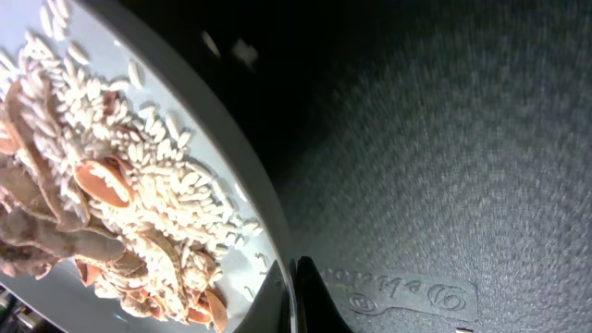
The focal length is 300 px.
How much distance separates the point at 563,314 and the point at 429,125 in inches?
3.37

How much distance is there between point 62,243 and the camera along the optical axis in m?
0.131

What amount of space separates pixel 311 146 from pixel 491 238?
6.7 centimetres

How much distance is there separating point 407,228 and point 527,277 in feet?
0.138

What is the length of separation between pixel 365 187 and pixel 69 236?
129 mm

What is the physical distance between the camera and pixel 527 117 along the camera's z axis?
2.95 inches

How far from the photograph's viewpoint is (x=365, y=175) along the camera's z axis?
4.14 inches

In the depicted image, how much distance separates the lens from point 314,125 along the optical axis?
4.01 inches

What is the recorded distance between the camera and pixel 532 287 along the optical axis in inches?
4.04

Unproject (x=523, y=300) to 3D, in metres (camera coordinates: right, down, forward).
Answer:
(0.082, 0.048, 0.108)

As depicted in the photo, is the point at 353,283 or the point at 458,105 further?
the point at 353,283

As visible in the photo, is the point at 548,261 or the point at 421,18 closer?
the point at 421,18

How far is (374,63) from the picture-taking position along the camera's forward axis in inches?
3.26

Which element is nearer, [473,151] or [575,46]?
[575,46]

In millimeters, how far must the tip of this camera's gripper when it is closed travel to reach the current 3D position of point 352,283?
60

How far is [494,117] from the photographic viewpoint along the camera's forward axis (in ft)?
0.256

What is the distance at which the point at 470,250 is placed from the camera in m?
0.105

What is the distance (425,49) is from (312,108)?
0.037 m

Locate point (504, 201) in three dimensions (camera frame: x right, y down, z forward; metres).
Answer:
(0.062, 0.010, 0.090)

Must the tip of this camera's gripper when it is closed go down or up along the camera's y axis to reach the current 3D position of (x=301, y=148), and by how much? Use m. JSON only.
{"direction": "up", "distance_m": 0.041}

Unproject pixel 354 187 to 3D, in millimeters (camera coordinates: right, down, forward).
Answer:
(21, 7, 110)

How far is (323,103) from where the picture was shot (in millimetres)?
96

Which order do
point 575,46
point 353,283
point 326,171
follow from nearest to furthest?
point 575,46 → point 326,171 → point 353,283

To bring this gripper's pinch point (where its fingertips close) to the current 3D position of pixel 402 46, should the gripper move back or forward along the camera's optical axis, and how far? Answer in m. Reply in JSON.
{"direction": "back", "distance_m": 0.018}

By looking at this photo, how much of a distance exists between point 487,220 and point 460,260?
22 mm

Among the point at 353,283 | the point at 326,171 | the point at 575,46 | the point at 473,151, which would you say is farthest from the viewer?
the point at 353,283

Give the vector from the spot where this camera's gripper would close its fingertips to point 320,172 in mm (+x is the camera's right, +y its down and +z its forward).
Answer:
(10, -32, 18)
